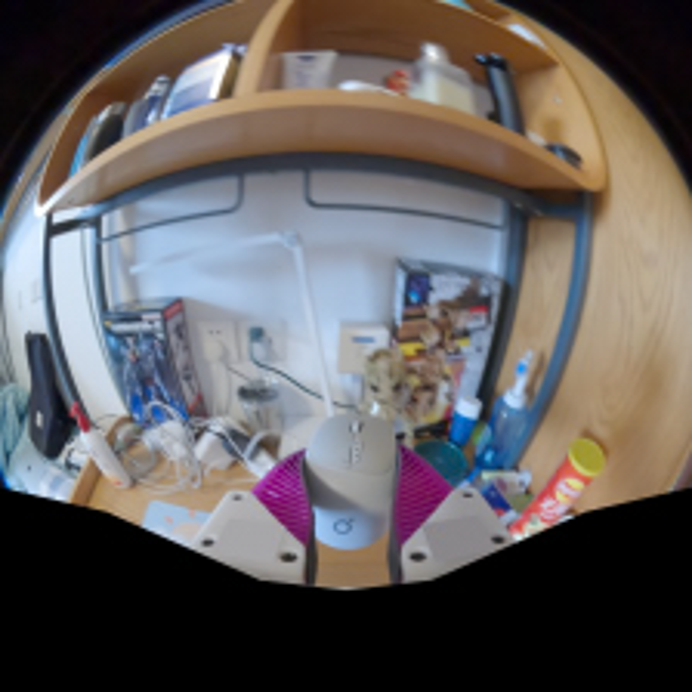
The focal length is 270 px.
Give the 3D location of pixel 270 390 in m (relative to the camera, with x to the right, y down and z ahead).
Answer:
(-0.145, 0.087, 0.497)

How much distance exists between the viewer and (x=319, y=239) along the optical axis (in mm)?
442

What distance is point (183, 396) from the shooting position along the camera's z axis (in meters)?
0.471

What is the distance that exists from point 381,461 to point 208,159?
360 millimetres

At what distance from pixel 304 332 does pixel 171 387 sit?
0.974ft

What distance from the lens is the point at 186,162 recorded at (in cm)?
22.5

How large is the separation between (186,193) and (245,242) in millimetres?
205

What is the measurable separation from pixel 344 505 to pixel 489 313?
0.434m

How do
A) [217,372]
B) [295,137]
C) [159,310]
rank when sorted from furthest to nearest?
[217,372], [159,310], [295,137]

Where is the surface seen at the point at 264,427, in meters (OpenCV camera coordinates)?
(-0.161, 0.161, 0.494)

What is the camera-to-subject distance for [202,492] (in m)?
0.390

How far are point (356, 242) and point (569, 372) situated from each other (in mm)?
431

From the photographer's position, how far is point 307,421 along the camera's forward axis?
569 millimetres

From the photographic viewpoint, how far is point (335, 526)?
12.8 cm

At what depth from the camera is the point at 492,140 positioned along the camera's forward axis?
0.521ft

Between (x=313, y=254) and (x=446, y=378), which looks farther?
(x=446, y=378)

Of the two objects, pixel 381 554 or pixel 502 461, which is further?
pixel 502 461

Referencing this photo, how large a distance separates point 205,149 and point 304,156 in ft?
0.401

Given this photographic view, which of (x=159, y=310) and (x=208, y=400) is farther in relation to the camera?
(x=208, y=400)

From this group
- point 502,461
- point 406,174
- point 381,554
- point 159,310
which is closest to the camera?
point 406,174

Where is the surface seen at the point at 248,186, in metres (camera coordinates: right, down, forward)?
(-0.171, -0.276, 0.390)

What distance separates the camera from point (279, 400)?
0.491 m

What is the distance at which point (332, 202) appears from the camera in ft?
1.359
